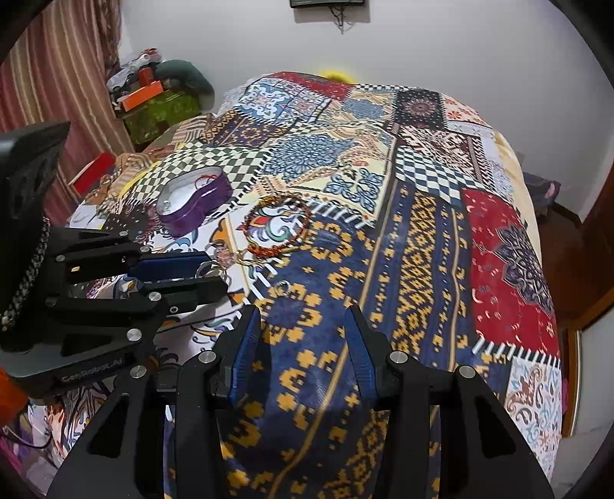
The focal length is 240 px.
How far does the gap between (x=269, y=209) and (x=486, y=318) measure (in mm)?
197

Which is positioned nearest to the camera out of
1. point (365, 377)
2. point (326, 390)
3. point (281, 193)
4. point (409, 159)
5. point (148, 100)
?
point (365, 377)

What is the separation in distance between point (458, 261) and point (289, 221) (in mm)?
151

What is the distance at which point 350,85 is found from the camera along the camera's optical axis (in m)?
0.615

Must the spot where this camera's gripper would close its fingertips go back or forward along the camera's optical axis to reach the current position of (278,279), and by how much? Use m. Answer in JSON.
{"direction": "forward", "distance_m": 0.024}

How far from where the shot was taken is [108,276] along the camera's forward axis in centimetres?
11.7

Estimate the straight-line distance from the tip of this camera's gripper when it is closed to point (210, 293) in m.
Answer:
0.056

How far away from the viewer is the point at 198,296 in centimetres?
12.8

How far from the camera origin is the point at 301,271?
0.156m

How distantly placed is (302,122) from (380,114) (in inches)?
8.78

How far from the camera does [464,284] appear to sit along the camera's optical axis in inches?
6.20

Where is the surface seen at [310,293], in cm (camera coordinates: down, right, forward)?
(2.4, 0.7, 14.2)

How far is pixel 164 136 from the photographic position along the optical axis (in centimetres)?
95.4

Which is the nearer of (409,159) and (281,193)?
(281,193)

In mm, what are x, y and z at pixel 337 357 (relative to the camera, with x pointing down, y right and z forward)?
(52, 19, 110)

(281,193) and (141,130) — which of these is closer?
(281,193)

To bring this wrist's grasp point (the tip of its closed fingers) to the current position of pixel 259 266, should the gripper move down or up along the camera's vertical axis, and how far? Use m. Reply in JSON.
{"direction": "up", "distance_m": 0.028}

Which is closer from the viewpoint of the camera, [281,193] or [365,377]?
[365,377]

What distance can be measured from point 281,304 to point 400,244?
0.369 feet

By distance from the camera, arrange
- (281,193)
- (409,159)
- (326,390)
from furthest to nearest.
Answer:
(409,159) > (281,193) > (326,390)

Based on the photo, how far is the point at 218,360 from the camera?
0.076 m

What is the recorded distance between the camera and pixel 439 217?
0.202 m

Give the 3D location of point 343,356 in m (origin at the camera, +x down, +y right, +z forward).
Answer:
(0.052, 0.022, 0.111)

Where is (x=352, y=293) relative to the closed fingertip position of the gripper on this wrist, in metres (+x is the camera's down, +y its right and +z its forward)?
(-0.012, 0.032, 0.016)

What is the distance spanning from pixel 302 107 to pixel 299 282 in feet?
1.698

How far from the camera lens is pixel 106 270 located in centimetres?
11.4

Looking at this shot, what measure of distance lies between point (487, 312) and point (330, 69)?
55.41 inches
